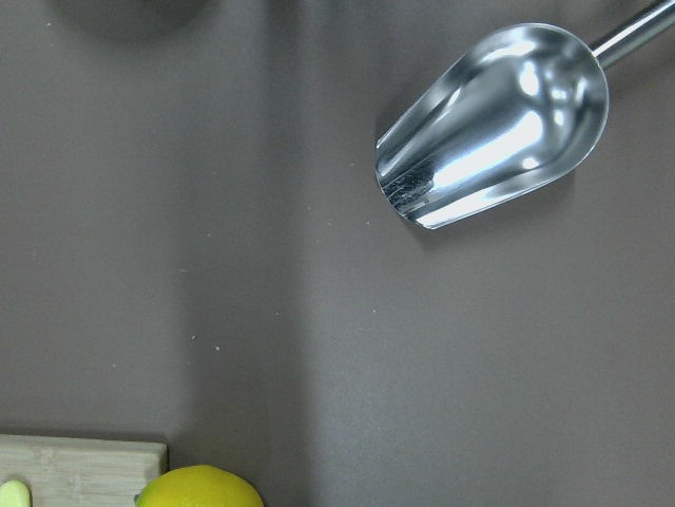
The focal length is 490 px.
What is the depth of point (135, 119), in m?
0.352
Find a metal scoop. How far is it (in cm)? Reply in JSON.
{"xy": [514, 115], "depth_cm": 31.3}
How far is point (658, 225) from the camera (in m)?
0.343
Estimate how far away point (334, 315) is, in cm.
35.7
